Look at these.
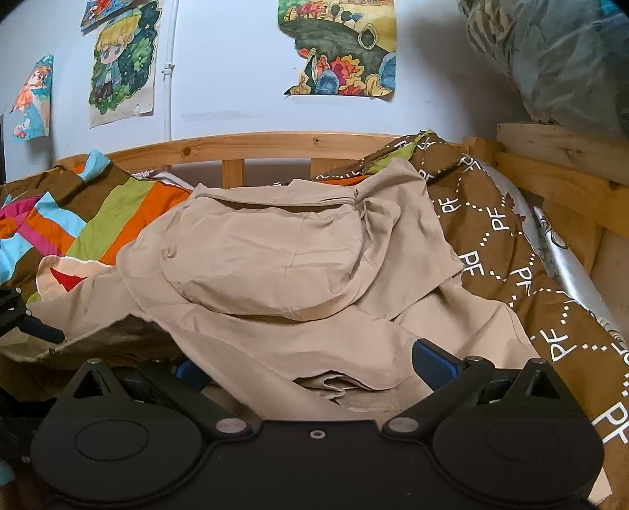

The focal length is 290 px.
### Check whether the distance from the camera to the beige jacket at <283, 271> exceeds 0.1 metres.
yep

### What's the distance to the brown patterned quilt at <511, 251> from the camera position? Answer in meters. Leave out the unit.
0.28

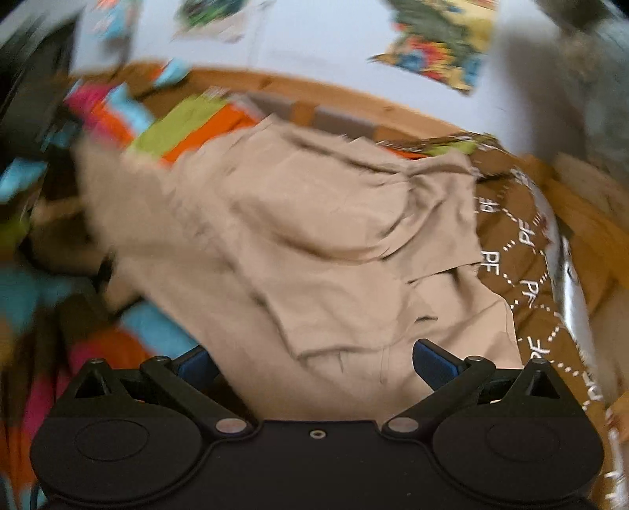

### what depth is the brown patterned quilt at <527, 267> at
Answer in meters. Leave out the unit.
0.29

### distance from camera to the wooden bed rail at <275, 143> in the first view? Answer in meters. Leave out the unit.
0.54

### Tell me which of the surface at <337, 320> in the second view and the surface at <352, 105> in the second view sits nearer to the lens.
surface at <337, 320> in the second view

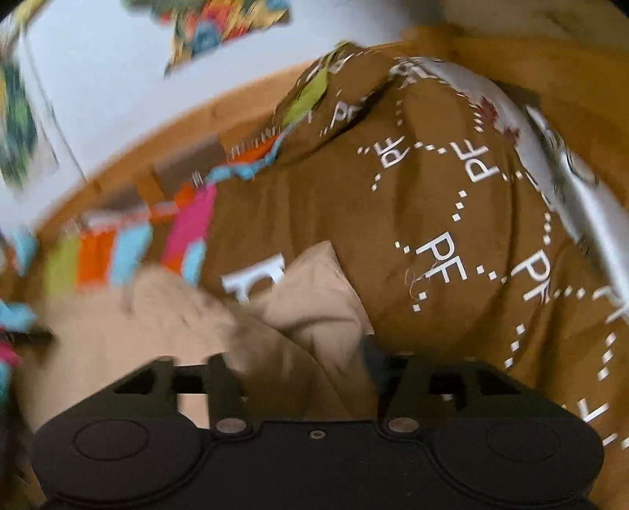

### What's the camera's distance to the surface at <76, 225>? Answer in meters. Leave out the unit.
0.47

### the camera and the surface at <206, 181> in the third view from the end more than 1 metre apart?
nope

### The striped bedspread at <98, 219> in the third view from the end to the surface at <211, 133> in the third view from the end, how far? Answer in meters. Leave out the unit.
0.32

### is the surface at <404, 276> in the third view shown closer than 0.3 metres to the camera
yep

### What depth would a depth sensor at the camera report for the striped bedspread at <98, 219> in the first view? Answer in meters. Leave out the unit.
0.44

